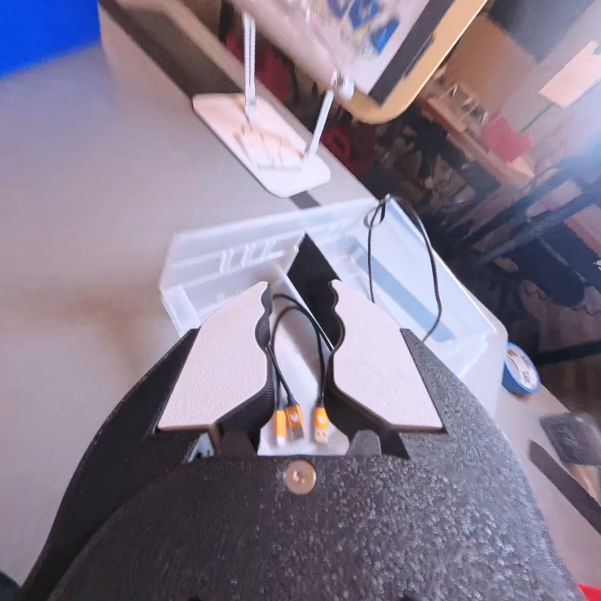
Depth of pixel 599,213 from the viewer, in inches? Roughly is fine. The camera is separated from pixel 599,213 by 54 in.
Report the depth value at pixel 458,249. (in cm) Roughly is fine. The camera is separated from pixel 458,249 by 178 cm.
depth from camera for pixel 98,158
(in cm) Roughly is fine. Measured from the camera, pixel 98,158 is 30 cm away.
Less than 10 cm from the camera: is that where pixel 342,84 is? no
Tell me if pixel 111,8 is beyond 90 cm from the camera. no
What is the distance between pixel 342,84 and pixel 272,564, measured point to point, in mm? Pixel 342,84 and pixel 272,564 sit about 389 mm from each other.
